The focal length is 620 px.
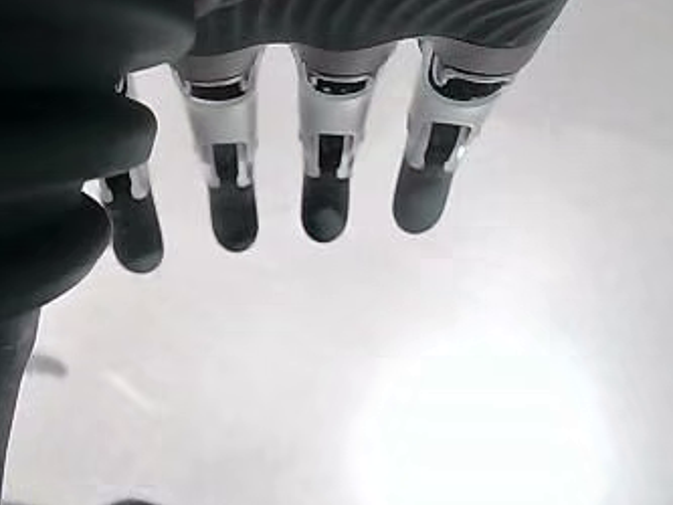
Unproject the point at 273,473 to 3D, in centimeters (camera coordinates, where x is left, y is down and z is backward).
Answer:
(4.6, 16.4, -43.7)

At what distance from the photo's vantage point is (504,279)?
486 mm

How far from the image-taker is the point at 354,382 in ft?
1.50

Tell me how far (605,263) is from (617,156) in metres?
0.09

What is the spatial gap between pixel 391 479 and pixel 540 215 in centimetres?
23.3

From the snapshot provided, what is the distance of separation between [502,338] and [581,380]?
0.07m

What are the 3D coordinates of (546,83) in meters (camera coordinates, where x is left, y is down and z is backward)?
(-0.163, -0.130, -0.525)

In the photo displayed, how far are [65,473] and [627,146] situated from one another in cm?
49.6

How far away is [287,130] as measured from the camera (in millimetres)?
494

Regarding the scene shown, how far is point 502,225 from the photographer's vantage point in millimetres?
496

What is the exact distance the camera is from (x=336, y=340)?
465 millimetres

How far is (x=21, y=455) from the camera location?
418mm

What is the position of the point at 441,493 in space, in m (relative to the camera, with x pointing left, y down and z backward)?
(-0.077, 0.178, -0.444)

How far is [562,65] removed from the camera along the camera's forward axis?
529 millimetres

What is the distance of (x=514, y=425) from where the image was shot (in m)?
0.46

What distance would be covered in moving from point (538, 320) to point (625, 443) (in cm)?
11.0

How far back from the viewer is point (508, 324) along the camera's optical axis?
0.48 m

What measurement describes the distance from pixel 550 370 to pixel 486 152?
175 mm
